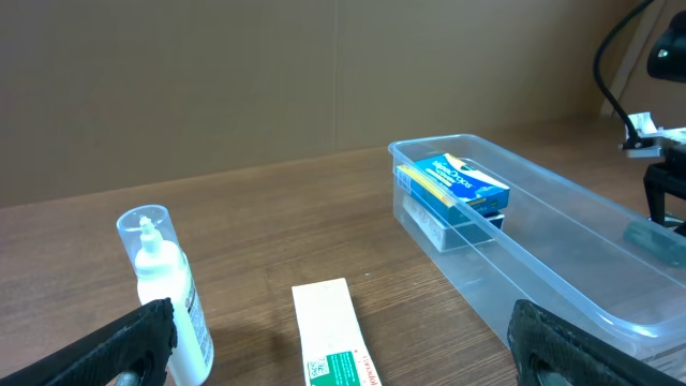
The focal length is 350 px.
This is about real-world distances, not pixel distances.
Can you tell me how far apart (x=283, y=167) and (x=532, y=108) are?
2.014 feet

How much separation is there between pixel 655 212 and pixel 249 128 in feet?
1.80

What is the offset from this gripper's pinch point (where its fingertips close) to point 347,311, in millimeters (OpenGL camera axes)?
(4, -64, -195)

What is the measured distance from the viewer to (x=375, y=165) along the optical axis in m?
0.62

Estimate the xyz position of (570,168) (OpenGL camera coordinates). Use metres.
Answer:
(0.399, 0.044, -0.608)

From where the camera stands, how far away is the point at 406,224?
1.436 ft

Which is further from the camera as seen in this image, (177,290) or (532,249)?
(532,249)

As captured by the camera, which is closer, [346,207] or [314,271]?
[314,271]

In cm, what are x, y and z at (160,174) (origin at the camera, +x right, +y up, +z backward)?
(-29.7, 3.2, -55.9)

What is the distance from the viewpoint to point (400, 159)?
15.99 inches

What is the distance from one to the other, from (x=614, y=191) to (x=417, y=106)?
0.36 meters

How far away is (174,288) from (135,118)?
1.277 feet

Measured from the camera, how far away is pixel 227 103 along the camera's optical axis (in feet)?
1.80

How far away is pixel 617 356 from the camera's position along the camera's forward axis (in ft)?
0.21

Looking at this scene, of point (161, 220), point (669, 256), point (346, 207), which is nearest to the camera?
point (161, 220)

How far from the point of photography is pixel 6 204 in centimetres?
49.4

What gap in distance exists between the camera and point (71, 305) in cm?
33.3

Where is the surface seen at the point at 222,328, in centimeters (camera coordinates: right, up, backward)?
(-10.9, -12.0, -30.9)

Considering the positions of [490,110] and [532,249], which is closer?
[532,249]

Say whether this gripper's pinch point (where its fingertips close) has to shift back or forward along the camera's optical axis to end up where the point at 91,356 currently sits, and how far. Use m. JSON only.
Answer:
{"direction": "back", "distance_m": 0.030}

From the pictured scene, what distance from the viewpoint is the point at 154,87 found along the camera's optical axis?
1.636 feet

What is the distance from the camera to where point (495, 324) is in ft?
0.98

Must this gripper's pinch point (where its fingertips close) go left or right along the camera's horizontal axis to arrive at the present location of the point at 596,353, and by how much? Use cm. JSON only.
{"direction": "right", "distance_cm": 4.8}

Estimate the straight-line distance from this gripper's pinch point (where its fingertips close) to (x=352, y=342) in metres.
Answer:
0.18

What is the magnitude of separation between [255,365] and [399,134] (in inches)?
21.04

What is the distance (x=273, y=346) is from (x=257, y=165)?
38.4cm

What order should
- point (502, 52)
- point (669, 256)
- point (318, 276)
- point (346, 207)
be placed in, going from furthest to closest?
point (502, 52), point (346, 207), point (318, 276), point (669, 256)
